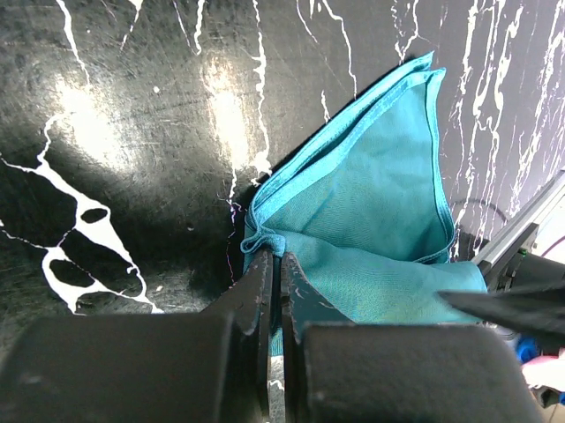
Question: I need to know which is nearer the camera, the spot at pixel x=219, y=229 or the spot at pixel x=402, y=286.
Answer: spot at pixel x=219, y=229

Question: Of the napkin located at x=372, y=204 and the spot at pixel x=209, y=272, which lies nearer to the camera?
Answer: spot at pixel x=209, y=272

Question: From the camera, how far is the spot at pixel x=380, y=195? In centimeters, please.
Answer: 20.7

Question: How far away does the spot at pixel x=444, y=196 sit from the point where this was shot? In centimeters, please.
Answer: 26.0

Question: Tell me: the spot at pixel x=206, y=197 or the spot at pixel x=17, y=353, which is nearer the camera?
Answer: spot at pixel x=17, y=353

Question: Say how far the spot at pixel x=444, y=196 is from the napkin located at x=372, y=204. In centimeters, please.
Answer: 9.0

Question: How far apart are the spot at pixel x=206, y=197 and the spot at pixel x=219, y=229 in real space, point to point? In centimeters, please.
Answer: 1.5

